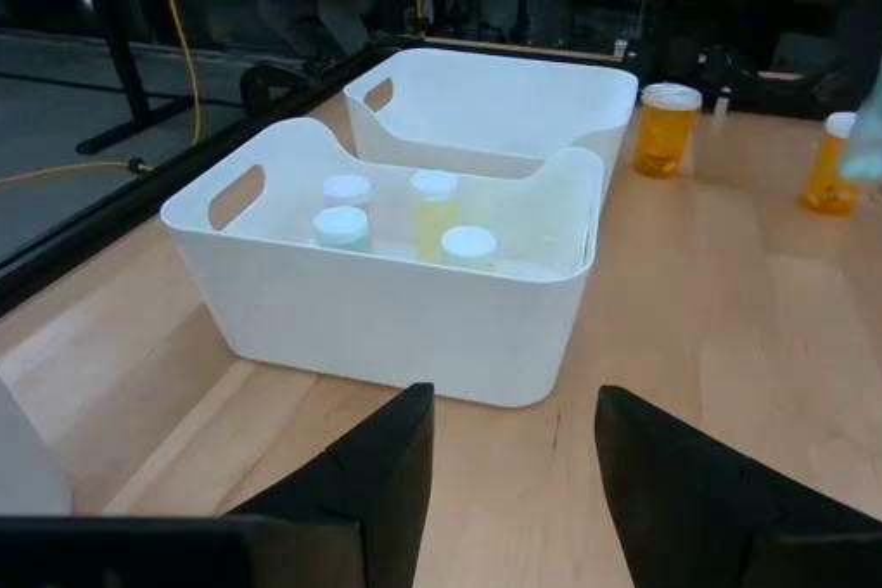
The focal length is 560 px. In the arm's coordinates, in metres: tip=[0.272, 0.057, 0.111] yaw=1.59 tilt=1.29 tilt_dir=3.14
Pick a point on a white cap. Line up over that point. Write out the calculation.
White cap: at (341, 223)
Spot straight below the gripper: below the picture
Offset right in the picture ~ -0.070 m
Offset up in the picture ~ 0.174 m
Picture right, in the arm's axes = (cos(yaw), sin(yaw)) = (cos(1.59), sin(1.59)) = (-0.019, 1.000)
Picture up, in the arm's axes = (-sin(yaw), cos(yaw)) = (-1.000, -0.019)
Move = offset right * picture right + offset up * picture up = -0.070 * (-0.019, 1.000) + 0.174 * (-1.000, -0.019) = (-0.173, -0.073) m
Target = tip + move = (0.272, 0.057) + (-0.173, -0.073) = (0.099, -0.016) m
Length of the move = sqrt((-0.173)**2 + (-0.073)**2) = 0.188 m
Already lined up (within 0.02 m)? 0.188 >= 0.02, so no
